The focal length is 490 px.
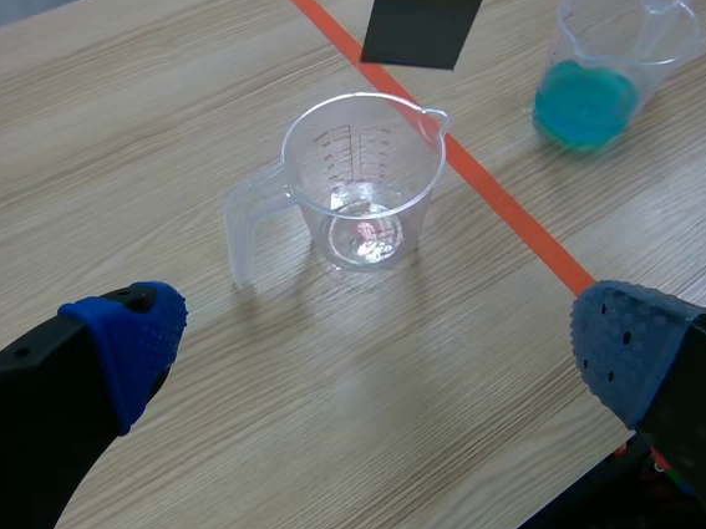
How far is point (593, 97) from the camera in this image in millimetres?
352

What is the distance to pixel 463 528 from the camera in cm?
26.0

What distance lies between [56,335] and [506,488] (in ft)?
0.851

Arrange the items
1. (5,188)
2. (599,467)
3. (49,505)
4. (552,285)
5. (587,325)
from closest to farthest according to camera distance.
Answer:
(49,505) < (587,325) < (599,467) < (552,285) < (5,188)

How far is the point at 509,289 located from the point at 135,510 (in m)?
0.265

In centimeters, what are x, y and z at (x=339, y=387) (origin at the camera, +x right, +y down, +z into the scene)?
(-0.8, 7.6, 29.7)

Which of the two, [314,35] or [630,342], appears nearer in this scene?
[630,342]

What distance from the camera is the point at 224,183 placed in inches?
14.78

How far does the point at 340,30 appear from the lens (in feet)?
1.516

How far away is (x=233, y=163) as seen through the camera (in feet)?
1.264

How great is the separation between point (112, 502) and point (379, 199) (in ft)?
0.809

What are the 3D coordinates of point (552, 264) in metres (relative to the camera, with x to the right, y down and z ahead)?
(0.137, 0.000, 0.340)

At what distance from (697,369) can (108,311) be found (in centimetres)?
10.1

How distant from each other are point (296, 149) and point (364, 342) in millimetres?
126

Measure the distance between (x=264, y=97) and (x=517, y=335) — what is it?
0.926ft

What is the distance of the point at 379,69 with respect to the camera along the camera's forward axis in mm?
438

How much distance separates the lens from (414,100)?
420 millimetres

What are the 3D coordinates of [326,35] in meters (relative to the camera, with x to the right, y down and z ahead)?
(-0.024, -0.211, 0.457)

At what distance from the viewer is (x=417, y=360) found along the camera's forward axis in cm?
30.6

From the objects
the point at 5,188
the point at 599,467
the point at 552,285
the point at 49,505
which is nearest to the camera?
the point at 49,505

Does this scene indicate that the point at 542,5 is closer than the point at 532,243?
No

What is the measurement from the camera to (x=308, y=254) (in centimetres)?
34.4

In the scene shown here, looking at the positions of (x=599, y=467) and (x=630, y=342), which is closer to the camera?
(x=630, y=342)
